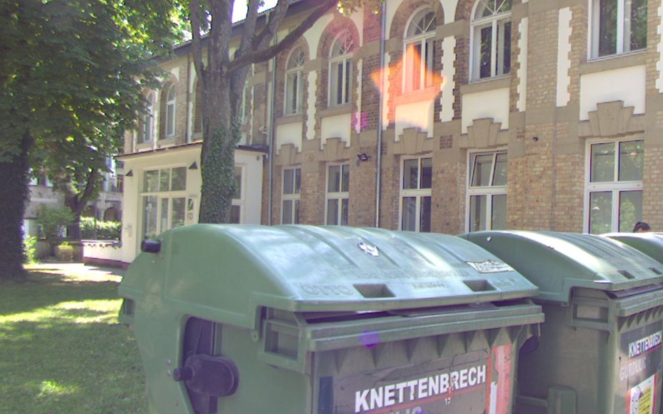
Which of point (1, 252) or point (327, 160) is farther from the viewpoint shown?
point (327, 160)

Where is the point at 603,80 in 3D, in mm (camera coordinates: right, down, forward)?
(5033, -2262, 12683)

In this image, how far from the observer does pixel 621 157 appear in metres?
12.6

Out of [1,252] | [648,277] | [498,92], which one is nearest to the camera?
[648,277]

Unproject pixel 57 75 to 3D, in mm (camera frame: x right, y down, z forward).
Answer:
(-5479, -2529, 14212)

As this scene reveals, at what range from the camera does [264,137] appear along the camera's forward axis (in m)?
21.0

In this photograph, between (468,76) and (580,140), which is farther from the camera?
(468,76)

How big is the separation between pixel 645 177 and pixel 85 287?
432 inches

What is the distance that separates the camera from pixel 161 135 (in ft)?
87.8

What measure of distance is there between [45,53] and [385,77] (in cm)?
763

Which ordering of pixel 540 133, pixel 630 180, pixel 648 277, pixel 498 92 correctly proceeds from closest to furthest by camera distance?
pixel 648 277
pixel 630 180
pixel 540 133
pixel 498 92

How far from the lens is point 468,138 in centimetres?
1504

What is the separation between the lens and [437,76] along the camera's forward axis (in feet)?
51.8

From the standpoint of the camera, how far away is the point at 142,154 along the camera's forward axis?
2253cm

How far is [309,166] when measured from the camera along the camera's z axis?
19278 mm

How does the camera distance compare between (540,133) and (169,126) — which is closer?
(540,133)

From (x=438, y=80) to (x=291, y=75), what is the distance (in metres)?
6.40

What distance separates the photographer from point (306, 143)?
1945cm

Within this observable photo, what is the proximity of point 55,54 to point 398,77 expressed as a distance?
302 inches

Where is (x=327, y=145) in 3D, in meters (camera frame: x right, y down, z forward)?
(-0.08, -1.59, 18.60)

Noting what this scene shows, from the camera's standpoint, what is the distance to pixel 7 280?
51.8 feet

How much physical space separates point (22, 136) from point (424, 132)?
9.36 metres

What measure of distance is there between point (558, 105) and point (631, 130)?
154 cm
